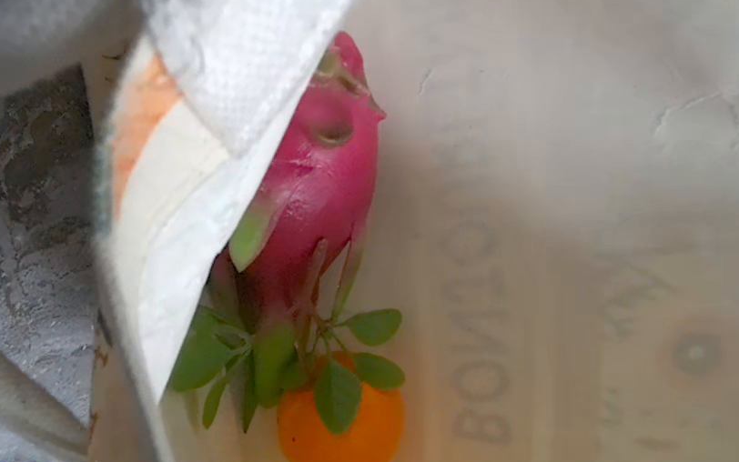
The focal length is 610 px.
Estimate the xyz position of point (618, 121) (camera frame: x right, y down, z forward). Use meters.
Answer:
(0.087, -0.038, 0.271)

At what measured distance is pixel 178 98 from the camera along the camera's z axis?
70 mm

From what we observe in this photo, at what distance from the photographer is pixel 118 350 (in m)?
0.081

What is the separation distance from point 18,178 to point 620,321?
0.264 m

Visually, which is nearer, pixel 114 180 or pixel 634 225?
pixel 114 180

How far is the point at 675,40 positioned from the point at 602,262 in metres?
0.081

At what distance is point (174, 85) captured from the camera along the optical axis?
0.069 meters

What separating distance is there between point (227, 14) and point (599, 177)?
0.232 meters

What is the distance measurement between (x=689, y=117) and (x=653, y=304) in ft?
0.217

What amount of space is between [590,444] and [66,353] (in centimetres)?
22.5

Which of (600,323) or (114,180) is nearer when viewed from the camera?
(114,180)

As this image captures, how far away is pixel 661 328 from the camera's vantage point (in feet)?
0.910

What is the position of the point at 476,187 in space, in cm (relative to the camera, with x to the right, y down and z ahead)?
(4.1, -1.7, 28.9)

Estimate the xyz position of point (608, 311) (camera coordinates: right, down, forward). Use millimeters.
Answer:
(89, 31, 284)

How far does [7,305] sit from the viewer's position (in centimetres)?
24.5

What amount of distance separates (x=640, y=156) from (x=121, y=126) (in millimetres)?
241

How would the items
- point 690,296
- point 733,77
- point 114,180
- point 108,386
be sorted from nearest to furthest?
point 114,180
point 108,386
point 733,77
point 690,296

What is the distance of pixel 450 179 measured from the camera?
0.950 ft

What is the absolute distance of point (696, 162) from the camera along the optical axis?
0.882 feet

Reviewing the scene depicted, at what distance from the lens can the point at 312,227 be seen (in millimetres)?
262

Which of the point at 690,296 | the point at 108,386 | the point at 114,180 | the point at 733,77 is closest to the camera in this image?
the point at 114,180

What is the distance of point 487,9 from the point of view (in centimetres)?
25.7
